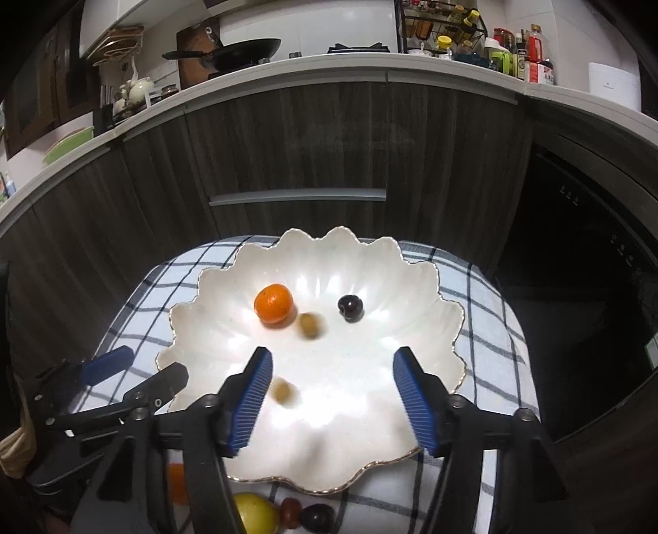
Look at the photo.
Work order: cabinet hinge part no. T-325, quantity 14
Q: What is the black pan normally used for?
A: frying food
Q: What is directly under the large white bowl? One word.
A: cloth
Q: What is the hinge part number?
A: T-325
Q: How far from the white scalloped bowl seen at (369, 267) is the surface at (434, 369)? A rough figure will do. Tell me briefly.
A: Close to 0.14 metres.
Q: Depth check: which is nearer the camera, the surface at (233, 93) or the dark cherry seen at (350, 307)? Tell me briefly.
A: the dark cherry seen at (350, 307)
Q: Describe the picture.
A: A robot gripper with blue pads reaches toward a wavy-edged white bowl holding small fruits on a checkered cloth in a kitchen.
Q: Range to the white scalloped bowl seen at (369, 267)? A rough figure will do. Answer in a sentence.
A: Its depth is about 0.30 metres.
